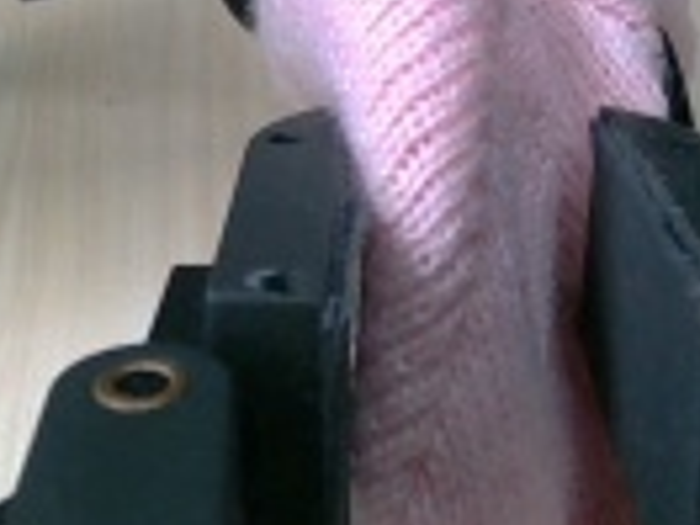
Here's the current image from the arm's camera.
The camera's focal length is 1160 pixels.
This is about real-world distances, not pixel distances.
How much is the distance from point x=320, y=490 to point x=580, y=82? 5.2 cm
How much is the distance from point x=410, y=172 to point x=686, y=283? 2.4 cm
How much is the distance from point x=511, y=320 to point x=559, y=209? 1.6 cm
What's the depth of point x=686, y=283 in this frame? 7.8 cm
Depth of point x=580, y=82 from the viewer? 11.1 cm
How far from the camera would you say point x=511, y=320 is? 9.3 cm
